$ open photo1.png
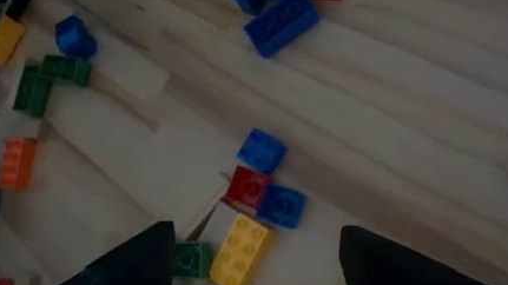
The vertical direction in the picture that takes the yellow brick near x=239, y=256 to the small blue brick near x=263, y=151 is up.
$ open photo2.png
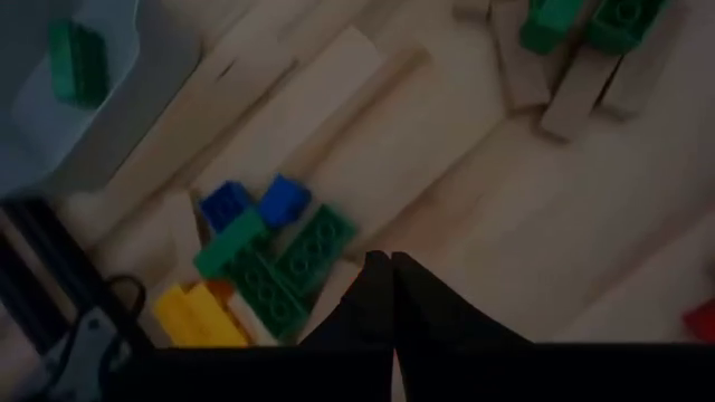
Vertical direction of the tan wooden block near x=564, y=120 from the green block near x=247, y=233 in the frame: up
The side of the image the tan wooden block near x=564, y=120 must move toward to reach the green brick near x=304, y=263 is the left.
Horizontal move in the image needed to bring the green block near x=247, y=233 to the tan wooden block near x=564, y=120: right.
